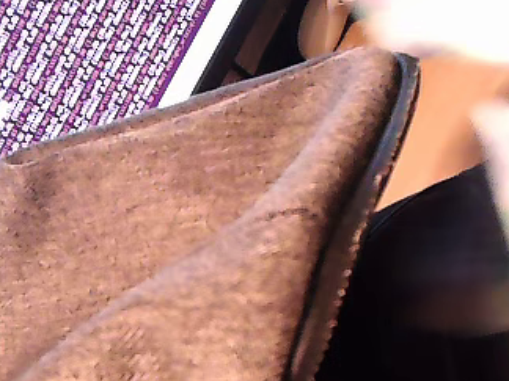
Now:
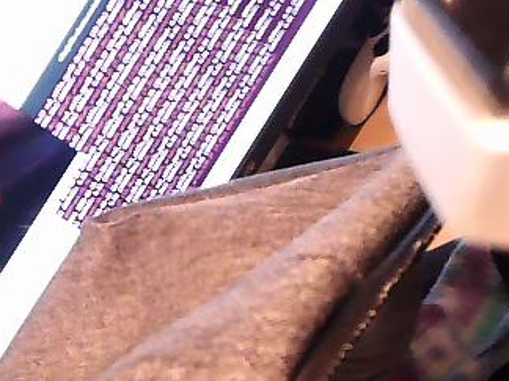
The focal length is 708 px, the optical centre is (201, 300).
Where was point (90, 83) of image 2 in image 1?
[7, 25]
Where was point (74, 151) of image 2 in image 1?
out of view
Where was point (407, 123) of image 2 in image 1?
out of view
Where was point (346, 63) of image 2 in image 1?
out of view
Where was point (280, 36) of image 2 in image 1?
out of view
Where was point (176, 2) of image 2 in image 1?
out of view
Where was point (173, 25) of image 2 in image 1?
out of view
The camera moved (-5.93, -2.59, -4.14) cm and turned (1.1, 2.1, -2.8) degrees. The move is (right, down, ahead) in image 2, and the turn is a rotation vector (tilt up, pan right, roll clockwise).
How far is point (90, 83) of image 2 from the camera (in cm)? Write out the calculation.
Same point in image 1: (7, 25)
Lens distortion: small
Corrected for the turn = (7, 25) rotated by (-1.1, -2.1, 2.8) degrees = (-6, 28)
Disparity in x = -6 - 90 = -96 px
Pixels from centre = -6 - 201 = -207 px
Depth = (focal length · move right - pixels from centre · move ahead) / disparity = (708 · (-5.93) - (-207) · (-4.14)) / (-96) = (-4198.44 - 856.98) / (-96) = -5055.42 / (-96) = 52.7 cm
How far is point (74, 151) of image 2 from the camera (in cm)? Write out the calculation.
Same point in image 1: out of view, so can't triangulate
Depth ≈ 53.8 cm
